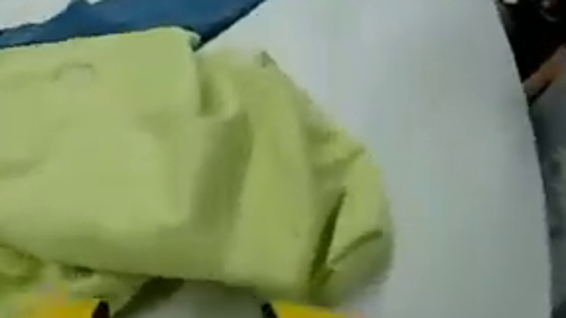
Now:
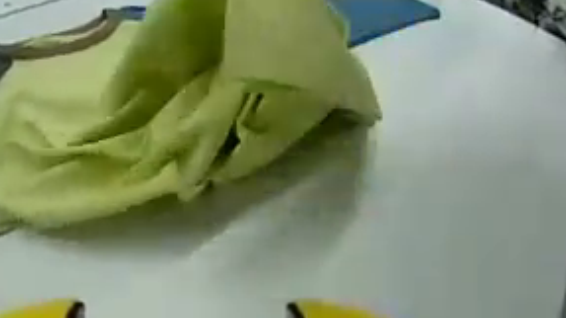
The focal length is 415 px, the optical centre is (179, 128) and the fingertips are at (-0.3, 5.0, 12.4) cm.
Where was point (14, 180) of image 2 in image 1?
out of view
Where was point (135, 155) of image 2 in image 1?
[22, 244]
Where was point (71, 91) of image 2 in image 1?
out of view
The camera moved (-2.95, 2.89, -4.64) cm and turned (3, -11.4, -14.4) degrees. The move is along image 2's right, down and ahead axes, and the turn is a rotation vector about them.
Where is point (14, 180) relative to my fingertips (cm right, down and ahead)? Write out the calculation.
In image 1: out of view, so can't triangulate
Estimated depth ≈ 21.8 cm
Right of the camera ≈ -9.2 cm
Down from the camera ≈ 2.9 cm
From the fingertips = (right, down, depth) - fingertips = (-9.2, 2.9, 21.8) - (-0.3, 5.0, 12.4) = (-8.9, -2.1, 9.4) cm
Between the fingers? no
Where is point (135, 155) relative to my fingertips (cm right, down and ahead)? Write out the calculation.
In image 1: (22, 244)
Lens distortion: large, but it mostly cancels out here
Corrected for the turn = (22, 244) rotated by (-3, 11.4, 14.4) degrees = (84, 229)
Parallax in y = 229 - 155 = 74 px
Pixels from centre = 229 - 128 = 101 px
Depth = (focal length * move down - pixels from centre * move ahead) / parallax = (415 * 2.89 - 101 * (-4.64)) / 74 = (1199.35 - (-468.64)) / 74 = 1667.99 / 74 = 22.5 cm
Right of the camera = (x - centre x) * depth / focal length = (135 - 179) * 22.5 / 415 = -2.4 cm
Down from the camera = (y - centre y) * depth / focal length = (155 - 128) * 22.5 / 415 = 1.5 cm
From the fingertips = (right, down, depth) - fingertips = (-2.4, 1.5, 22.5) - (-0.3, 5.0, 12.4) = (-2.1, -3.5, 10.1) cm
Between the fingers? no
